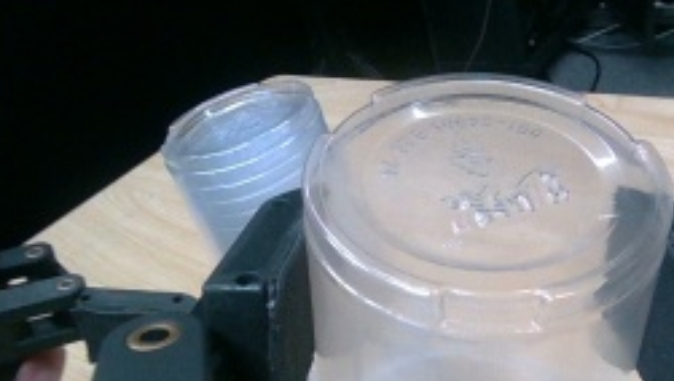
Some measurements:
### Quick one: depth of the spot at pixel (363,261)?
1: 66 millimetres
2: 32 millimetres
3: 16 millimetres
1

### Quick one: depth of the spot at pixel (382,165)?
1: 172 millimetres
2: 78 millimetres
2

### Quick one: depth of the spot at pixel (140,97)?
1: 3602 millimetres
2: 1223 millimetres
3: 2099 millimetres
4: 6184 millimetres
2

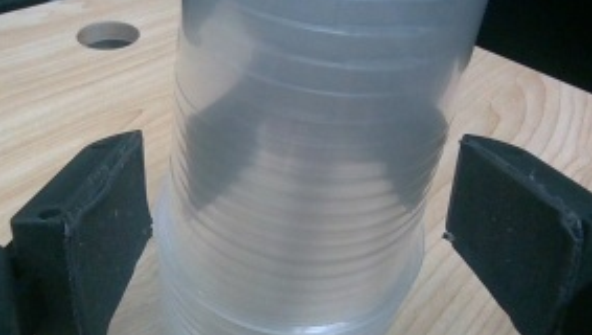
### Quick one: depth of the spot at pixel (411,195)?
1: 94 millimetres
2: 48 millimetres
1

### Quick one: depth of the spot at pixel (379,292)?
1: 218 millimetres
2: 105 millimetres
2

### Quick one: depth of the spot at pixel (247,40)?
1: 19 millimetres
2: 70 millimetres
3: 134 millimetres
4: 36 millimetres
2

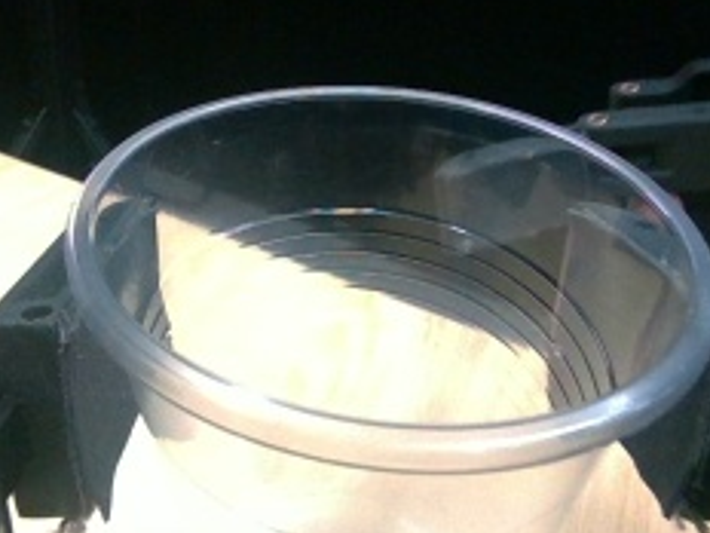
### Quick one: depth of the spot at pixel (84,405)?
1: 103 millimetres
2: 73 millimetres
2

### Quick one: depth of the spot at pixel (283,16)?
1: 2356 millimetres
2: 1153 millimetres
2

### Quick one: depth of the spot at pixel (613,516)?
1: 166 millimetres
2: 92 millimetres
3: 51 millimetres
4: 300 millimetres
4

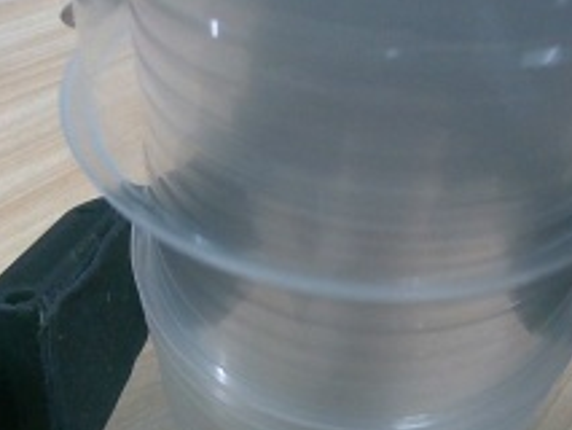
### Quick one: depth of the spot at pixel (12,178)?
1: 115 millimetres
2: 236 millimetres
2

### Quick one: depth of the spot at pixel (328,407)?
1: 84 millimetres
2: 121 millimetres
1

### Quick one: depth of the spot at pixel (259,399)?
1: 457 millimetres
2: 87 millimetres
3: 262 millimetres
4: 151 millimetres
2

